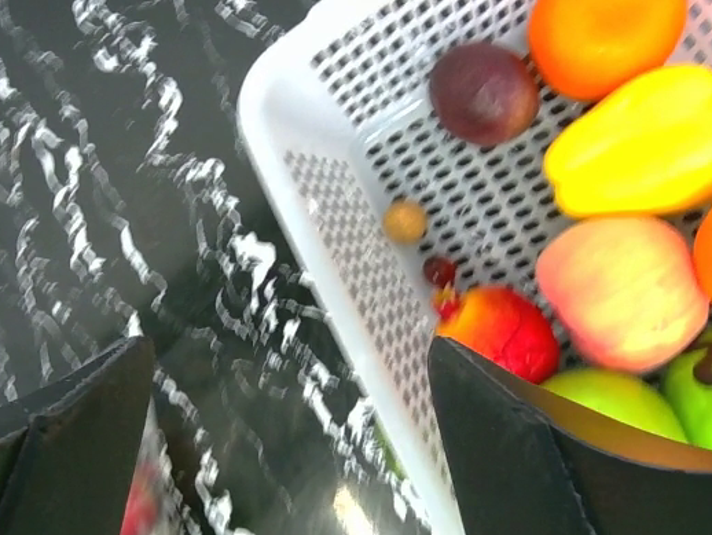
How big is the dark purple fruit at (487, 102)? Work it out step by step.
Physical size ≈ 6.2 cm
Edges: (459, 46), (507, 140)
Size in the image = √((507 - 459)² + (140 - 46)²) = 106 px
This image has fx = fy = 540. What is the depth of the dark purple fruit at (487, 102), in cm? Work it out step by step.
Distance from the camera = focal length × physical size / size in the image = 540 × 6.2 / 106 = 31.6 cm
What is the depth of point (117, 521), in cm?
12.1
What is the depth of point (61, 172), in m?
0.472
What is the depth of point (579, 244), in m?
0.260
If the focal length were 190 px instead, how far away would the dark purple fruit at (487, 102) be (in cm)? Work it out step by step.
Distance from the camera = focal length × physical size / size in the image = 190 × 6.2 / 106 = 11.1 cm
